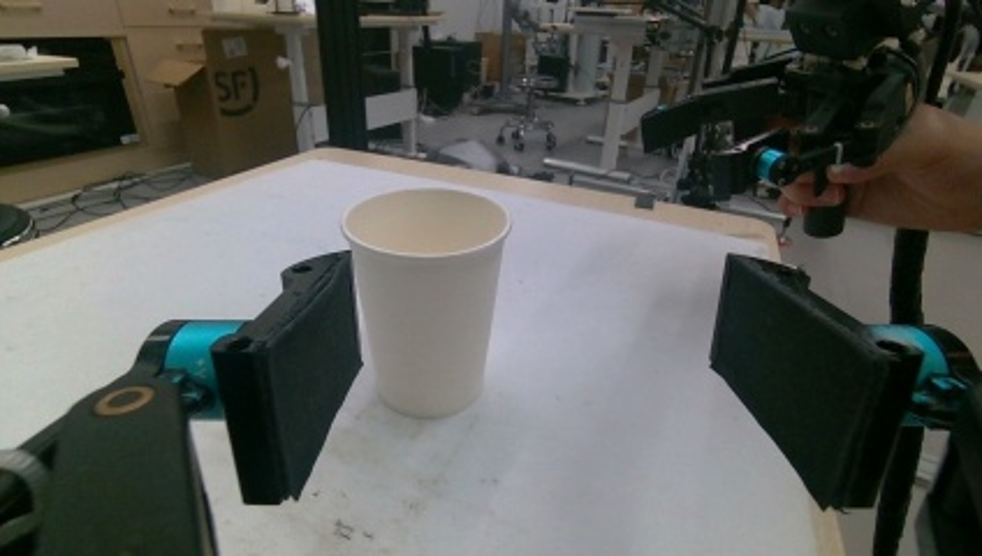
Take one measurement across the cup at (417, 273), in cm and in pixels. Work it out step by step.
True span ≈ 10.7 cm
Endpoints: (393, 407), (433, 189)
Apparent span = √((433 - 393)² + (407 - 189)²) = 222 px
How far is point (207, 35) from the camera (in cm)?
208.8
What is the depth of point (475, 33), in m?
4.525
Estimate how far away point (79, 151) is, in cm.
221.7
